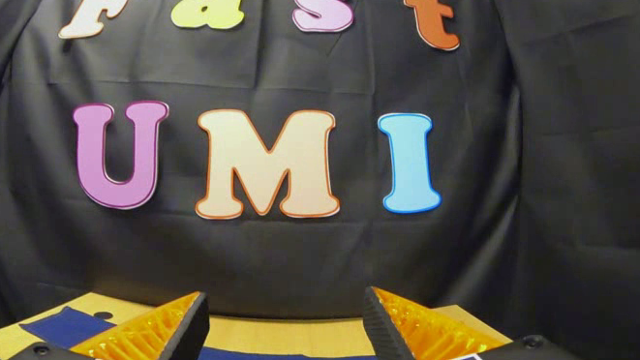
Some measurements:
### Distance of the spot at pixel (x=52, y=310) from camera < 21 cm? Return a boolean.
False

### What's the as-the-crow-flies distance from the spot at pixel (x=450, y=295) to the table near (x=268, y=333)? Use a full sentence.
The real-world distance between the spot at pixel (x=450, y=295) and the table near (x=268, y=333) is approximately 54.8 cm.

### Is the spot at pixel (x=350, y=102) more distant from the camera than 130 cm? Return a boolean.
False

